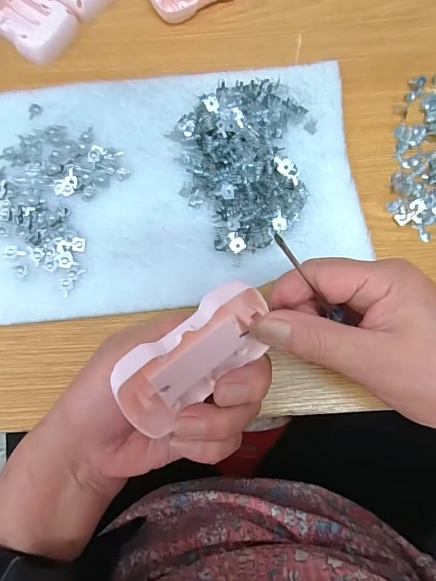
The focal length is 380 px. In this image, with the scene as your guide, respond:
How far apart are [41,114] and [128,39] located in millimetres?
101

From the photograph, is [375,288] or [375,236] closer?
[375,288]

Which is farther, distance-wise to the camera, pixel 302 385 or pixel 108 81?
pixel 108 81

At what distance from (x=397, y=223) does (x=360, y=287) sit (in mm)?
128

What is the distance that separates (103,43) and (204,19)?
0.294 feet

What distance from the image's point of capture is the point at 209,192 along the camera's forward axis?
0.919 ft

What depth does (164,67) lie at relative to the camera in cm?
31.7

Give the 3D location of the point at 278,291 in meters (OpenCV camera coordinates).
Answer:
(0.032, 0.000, 0.209)

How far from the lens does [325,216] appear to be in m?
0.287

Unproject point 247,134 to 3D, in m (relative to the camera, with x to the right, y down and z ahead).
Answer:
(0.022, -0.113, 0.275)

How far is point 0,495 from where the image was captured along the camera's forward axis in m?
0.224

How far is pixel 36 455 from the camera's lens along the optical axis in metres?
0.219

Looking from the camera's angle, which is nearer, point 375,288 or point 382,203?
point 375,288

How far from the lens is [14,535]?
218mm

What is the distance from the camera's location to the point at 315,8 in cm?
33.4

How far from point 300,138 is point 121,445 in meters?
0.251

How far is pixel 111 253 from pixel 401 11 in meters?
0.326

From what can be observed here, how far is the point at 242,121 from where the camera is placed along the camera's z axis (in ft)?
0.905

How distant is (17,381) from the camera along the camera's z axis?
0.888 feet

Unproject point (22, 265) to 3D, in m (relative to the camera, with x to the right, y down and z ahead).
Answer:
(-0.143, -0.018, 0.276)

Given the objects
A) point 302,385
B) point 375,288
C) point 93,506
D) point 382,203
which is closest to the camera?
point 375,288

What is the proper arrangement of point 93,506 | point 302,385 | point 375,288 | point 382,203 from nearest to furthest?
point 375,288 → point 93,506 → point 302,385 → point 382,203

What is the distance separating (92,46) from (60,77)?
3.8 centimetres
